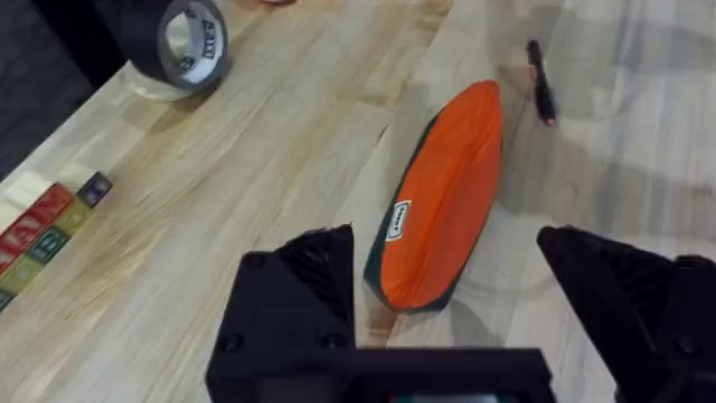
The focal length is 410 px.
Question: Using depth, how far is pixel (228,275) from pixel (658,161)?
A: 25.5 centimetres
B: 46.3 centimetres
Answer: B

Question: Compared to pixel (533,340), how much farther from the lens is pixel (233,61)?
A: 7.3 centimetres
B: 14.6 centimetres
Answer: B

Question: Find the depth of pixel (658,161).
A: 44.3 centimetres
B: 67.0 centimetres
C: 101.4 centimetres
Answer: A

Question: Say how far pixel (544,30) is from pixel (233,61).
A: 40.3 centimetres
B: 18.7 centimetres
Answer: A

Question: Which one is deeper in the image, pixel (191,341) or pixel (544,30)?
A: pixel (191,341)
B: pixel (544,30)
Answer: B

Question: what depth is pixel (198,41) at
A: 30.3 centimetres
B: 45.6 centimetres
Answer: B

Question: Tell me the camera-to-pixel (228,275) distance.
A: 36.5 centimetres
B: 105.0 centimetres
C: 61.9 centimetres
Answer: A

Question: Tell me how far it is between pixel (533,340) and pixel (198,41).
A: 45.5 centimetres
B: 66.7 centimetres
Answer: A

